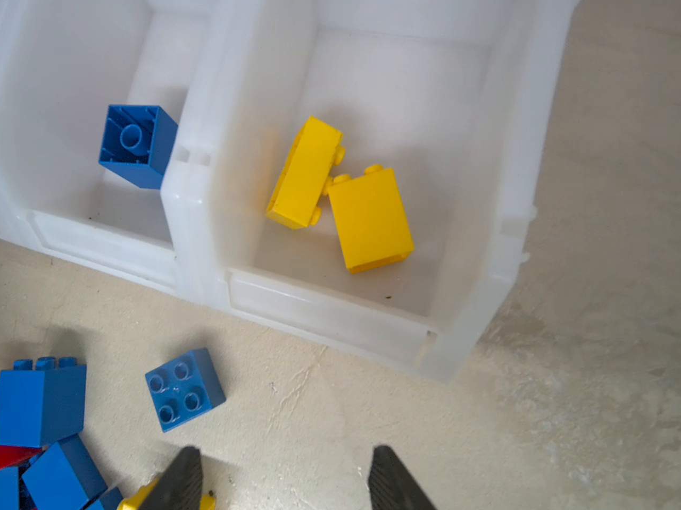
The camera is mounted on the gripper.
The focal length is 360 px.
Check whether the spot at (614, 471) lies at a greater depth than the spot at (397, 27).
No.
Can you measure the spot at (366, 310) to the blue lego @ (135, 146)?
14.5 cm.
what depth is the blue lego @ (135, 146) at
18.1 cm.
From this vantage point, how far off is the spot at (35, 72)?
16.9 cm.
